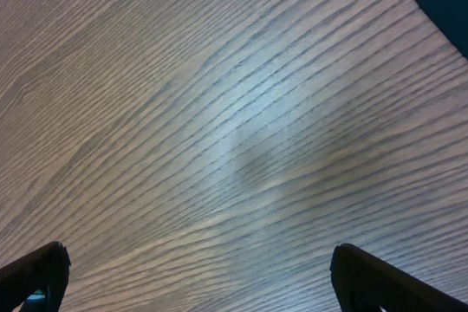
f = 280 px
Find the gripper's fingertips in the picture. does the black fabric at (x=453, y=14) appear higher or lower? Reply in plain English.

In the picture, the black fabric at (x=453, y=14) appears higher than the gripper's fingertips.

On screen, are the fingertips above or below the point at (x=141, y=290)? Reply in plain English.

The fingertips appear above the point at (x=141, y=290) in the shot.

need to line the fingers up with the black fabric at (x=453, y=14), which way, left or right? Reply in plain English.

Right, judging by the image.

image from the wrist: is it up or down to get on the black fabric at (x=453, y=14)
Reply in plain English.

That's a move up.

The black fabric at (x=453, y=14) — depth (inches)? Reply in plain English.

7 inches or so.

